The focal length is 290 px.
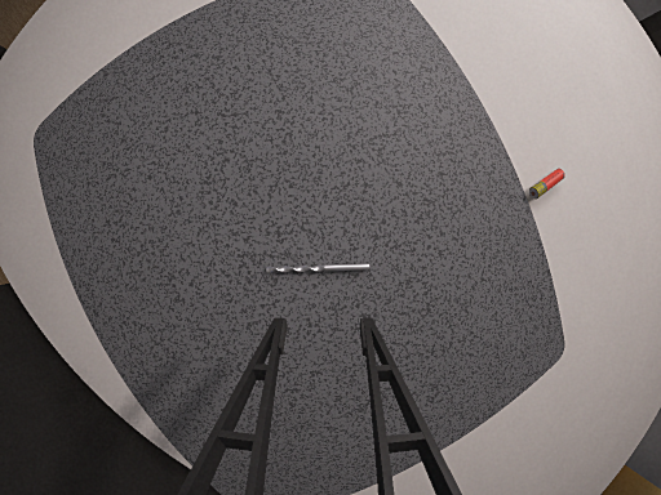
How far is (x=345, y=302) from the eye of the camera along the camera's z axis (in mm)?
184

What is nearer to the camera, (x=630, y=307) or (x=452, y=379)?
(x=452, y=379)

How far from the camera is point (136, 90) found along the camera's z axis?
0.16 m

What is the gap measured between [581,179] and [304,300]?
10.91 inches

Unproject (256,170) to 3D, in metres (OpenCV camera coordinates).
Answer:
(-0.046, -0.048, 0.174)

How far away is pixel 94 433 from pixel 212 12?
2.086 ft

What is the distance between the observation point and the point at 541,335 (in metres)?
0.20

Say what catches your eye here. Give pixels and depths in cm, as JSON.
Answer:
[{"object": "battery", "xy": [546, 183], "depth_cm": 18.6}]

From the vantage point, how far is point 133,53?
0.16m

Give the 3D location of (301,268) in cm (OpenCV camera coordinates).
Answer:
(-1.8, 1.3, 17.7)

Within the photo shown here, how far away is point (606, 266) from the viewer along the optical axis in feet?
0.69

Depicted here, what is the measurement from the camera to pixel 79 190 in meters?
0.16

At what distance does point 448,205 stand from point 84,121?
0.937 feet

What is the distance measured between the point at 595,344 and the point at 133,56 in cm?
52.3

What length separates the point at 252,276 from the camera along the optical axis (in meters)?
0.18

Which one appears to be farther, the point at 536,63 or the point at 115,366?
the point at 536,63

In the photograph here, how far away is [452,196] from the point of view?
0.617 feet

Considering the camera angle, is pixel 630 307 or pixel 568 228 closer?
pixel 568 228
